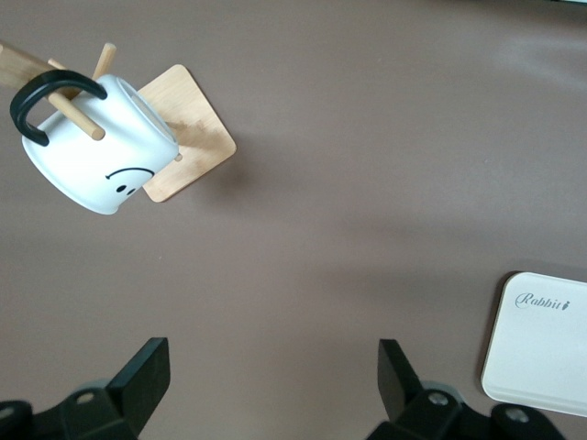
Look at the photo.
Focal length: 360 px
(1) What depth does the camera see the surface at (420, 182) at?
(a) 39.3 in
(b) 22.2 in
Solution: b
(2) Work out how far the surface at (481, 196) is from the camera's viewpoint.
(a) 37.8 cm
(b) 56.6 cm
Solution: b
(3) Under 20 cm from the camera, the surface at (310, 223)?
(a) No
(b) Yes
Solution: a
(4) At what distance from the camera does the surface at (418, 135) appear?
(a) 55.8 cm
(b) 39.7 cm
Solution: a
